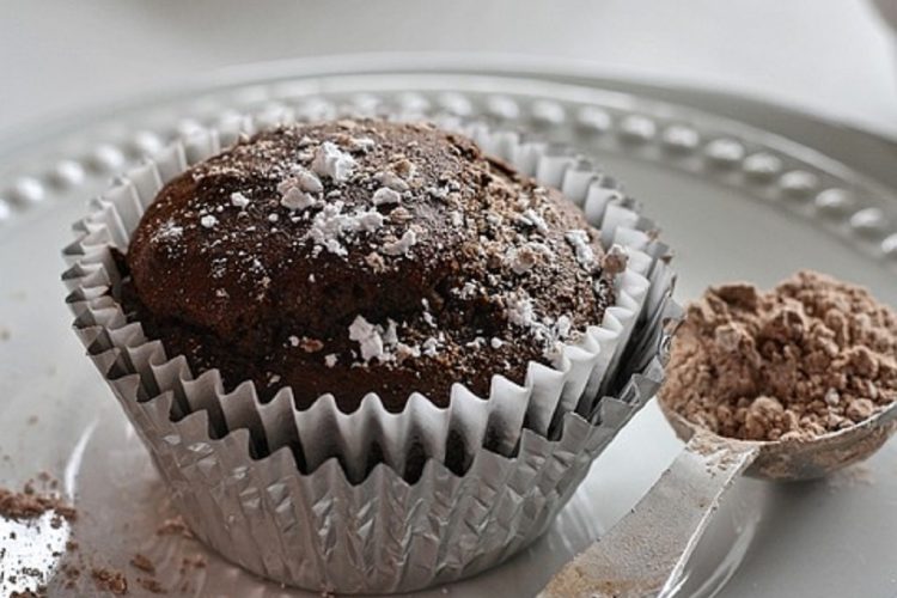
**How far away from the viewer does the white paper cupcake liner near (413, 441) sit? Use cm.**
25.2

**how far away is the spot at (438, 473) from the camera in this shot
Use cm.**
24.9

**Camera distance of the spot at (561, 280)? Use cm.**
26.3

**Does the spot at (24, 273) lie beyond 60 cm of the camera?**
no

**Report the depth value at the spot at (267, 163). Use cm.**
26.8

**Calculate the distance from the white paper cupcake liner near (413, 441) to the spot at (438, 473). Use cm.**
0.5

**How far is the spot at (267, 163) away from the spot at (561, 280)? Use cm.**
3.9

